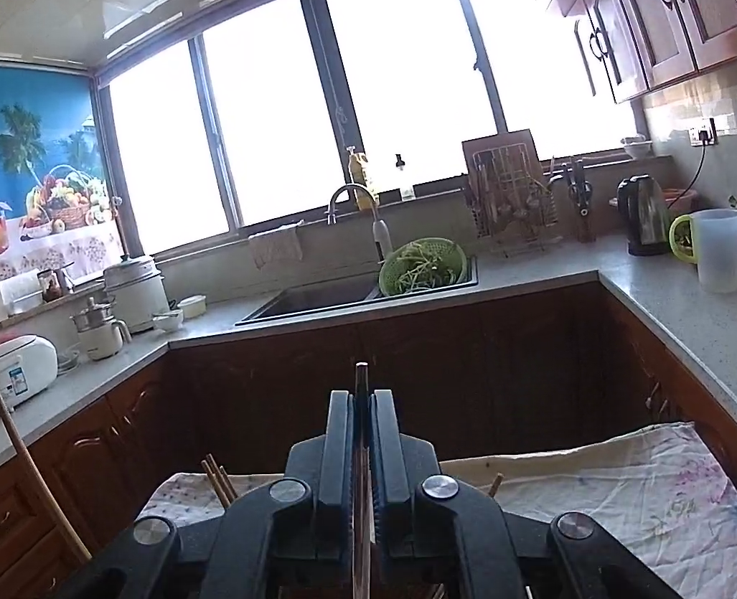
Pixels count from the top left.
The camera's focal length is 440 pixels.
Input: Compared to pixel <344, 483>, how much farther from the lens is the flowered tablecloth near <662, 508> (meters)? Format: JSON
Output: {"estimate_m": 0.28}
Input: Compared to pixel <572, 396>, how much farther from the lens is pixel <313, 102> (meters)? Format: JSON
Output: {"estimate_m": 0.68}
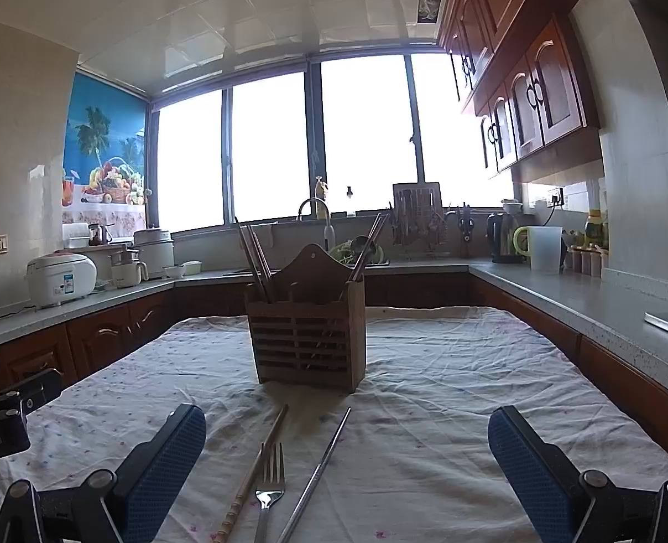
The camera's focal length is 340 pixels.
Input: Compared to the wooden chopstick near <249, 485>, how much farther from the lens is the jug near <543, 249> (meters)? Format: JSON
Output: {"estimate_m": 0.77}
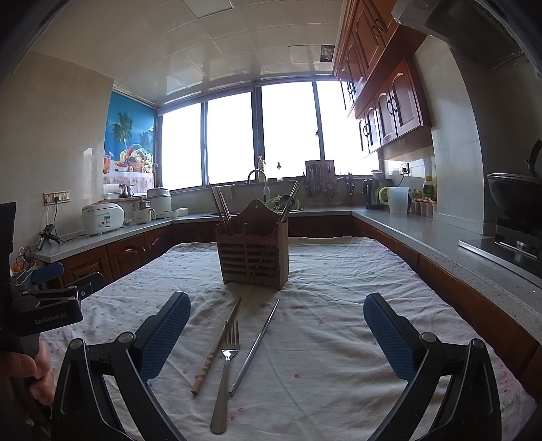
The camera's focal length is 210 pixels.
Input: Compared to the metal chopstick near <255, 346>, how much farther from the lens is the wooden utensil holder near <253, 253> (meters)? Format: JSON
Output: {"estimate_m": 0.18}
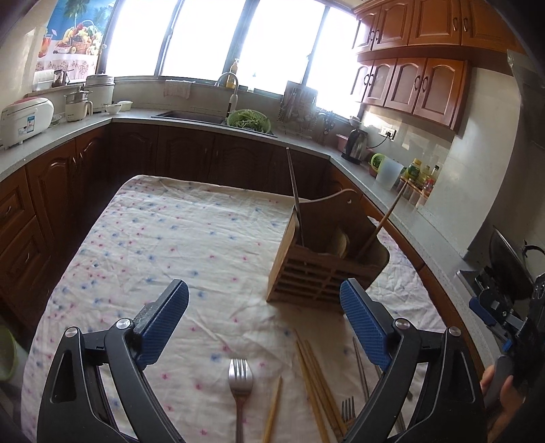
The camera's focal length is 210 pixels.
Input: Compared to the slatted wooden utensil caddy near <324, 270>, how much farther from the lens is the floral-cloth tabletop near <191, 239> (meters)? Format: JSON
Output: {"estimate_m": 0.11}
